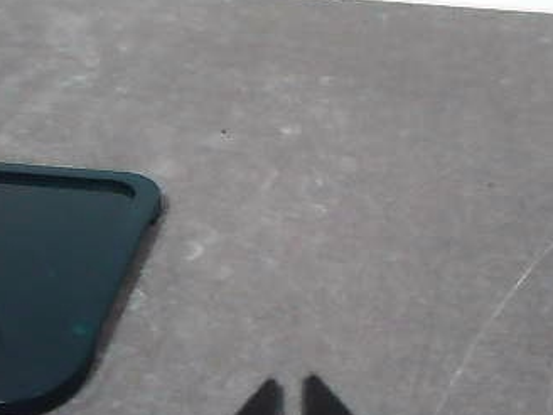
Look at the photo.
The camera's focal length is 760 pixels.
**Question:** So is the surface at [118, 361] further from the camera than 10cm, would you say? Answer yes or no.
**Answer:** Yes

